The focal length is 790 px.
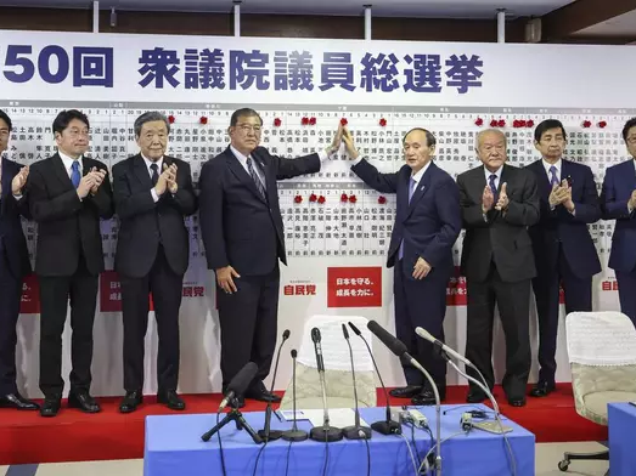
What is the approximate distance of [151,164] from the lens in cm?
450

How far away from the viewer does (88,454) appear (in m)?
4.14

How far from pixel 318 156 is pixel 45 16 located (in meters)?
1.98

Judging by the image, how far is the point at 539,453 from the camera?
168 inches

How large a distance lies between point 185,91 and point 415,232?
1.67 m

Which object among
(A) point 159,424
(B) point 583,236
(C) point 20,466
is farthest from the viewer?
(B) point 583,236

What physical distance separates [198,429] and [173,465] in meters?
0.25

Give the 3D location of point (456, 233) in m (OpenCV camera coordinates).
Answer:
(0.79, -0.02, 4.52)

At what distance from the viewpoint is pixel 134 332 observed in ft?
14.5

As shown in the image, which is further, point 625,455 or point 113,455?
point 113,455

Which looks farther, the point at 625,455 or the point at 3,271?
the point at 3,271

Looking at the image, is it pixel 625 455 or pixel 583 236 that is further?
pixel 583 236

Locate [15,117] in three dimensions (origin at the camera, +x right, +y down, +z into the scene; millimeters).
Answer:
(-1822, -728, 4773)

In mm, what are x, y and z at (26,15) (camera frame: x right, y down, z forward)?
(-1869, -1429, 5078)

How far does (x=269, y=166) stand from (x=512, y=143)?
1.66 m

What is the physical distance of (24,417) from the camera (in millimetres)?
4244

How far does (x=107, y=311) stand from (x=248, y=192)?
1190 mm

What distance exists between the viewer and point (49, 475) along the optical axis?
3.90 metres

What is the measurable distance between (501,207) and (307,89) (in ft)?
4.81

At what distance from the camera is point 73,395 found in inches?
174

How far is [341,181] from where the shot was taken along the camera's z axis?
5.09 meters

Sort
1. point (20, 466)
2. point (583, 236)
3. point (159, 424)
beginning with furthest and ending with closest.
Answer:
point (583, 236)
point (20, 466)
point (159, 424)

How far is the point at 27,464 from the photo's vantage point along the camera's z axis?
406 cm
